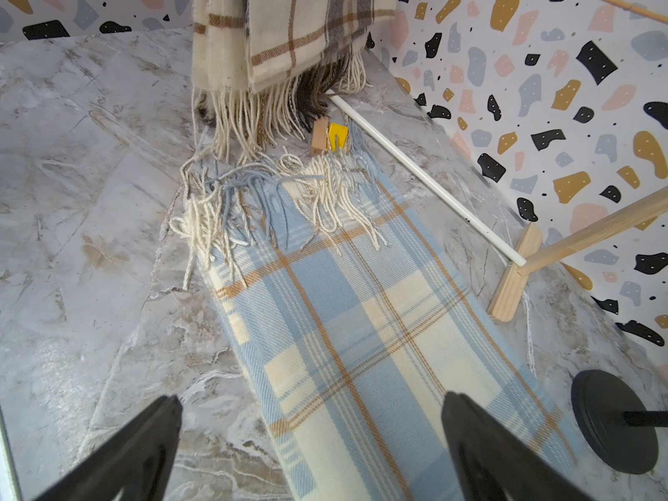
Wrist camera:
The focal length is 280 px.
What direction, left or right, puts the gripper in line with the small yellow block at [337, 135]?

Right

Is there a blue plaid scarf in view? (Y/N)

Y

